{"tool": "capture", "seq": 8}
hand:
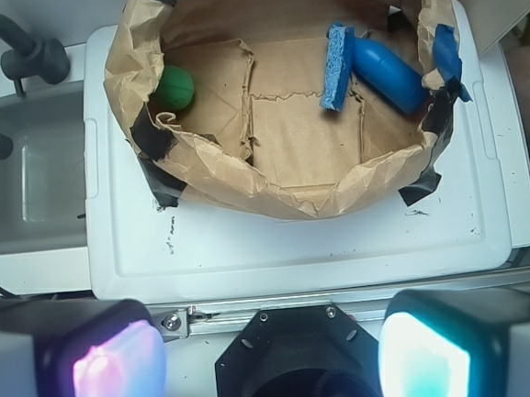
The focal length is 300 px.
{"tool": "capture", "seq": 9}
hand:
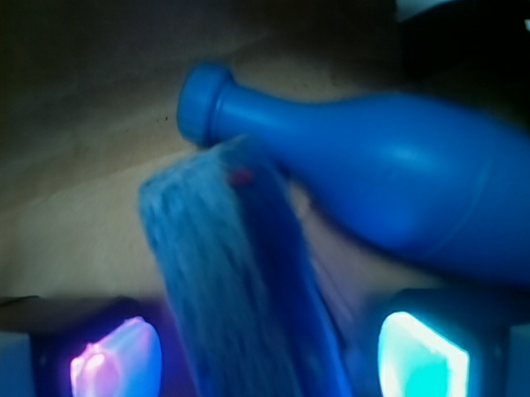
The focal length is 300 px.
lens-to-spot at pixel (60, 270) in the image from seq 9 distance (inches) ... 3
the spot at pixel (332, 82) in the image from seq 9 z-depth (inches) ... 3
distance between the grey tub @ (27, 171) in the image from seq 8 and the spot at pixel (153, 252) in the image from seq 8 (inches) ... 9
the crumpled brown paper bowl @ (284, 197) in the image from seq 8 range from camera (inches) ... 6
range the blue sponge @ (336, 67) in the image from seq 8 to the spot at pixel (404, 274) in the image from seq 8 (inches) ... 8
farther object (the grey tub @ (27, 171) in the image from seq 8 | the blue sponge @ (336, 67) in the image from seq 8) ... grey tub
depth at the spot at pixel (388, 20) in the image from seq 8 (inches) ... 12
